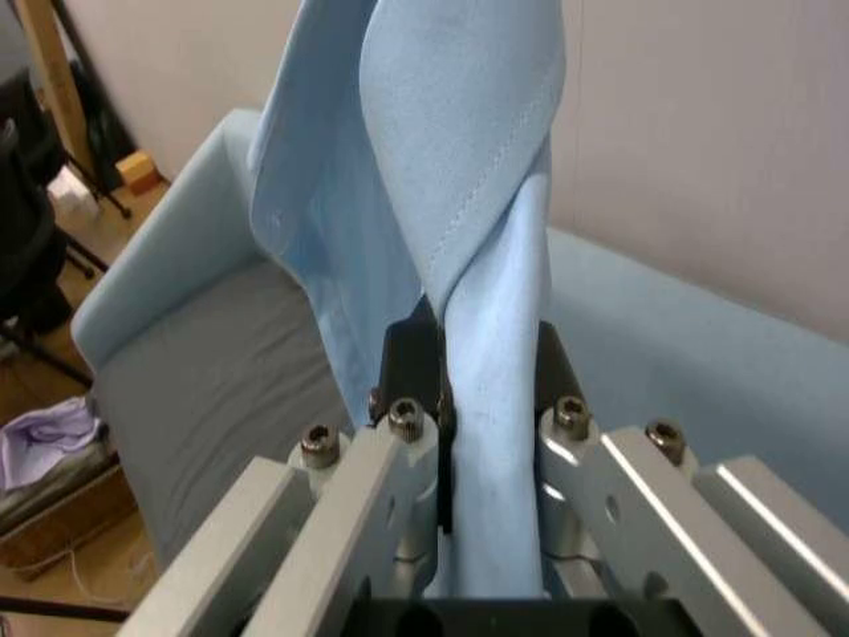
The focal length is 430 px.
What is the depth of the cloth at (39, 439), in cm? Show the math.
Physical size ≈ 18.4 cm
Opposite edges: (24, 415), (55, 463)
Size in the image = √((55 − 24)² + (463 − 415)²) = 57 px
Depth = focal length × physical size ÷ size in the image = 430 × 18.4 ÷ 57 = 138.8 cm
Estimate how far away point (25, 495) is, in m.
1.316
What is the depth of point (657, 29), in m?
0.511
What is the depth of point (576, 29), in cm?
57.5
